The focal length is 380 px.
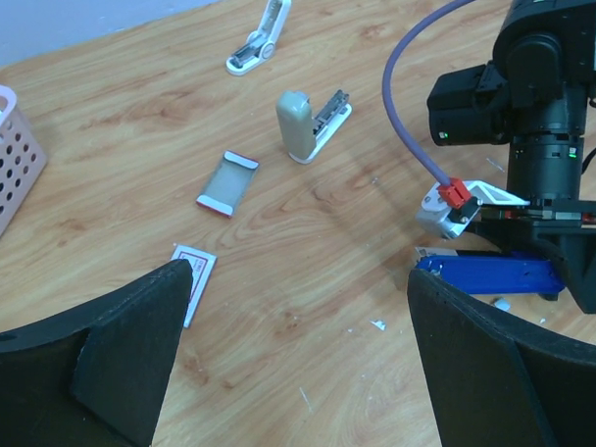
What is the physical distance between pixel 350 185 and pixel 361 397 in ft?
0.700

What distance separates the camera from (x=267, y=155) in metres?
0.429

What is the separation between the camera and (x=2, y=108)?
0.329m

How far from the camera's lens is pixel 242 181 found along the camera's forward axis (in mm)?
405

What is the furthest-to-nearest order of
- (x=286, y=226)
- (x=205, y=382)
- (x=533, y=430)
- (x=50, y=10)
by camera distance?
1. (x=50, y=10)
2. (x=286, y=226)
3. (x=205, y=382)
4. (x=533, y=430)

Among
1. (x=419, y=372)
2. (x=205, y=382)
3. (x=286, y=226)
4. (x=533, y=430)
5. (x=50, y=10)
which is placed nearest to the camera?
(x=533, y=430)

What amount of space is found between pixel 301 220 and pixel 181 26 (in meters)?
0.323

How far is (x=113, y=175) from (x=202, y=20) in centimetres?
26.6

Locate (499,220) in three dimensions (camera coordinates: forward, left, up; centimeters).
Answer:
(32.9, -17.5, 0.3)

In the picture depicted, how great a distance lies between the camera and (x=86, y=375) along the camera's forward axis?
0.260ft

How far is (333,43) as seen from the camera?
0.526 meters

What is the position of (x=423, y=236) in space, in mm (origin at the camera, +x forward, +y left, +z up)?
(402, -132, -14)

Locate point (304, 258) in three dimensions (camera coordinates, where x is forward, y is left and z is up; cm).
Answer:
(37.7, -0.6, -3.4)

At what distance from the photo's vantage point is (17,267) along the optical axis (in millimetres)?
342

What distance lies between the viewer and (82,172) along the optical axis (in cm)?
39.4

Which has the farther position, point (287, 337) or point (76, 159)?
point (76, 159)

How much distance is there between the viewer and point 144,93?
1.476 ft

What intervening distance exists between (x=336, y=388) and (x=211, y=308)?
130 mm

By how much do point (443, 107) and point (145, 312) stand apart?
34.4 cm

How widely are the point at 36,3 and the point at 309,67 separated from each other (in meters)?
0.315

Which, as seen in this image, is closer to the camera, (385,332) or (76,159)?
(385,332)

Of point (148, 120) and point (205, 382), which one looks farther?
point (148, 120)

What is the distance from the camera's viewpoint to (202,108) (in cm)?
44.9
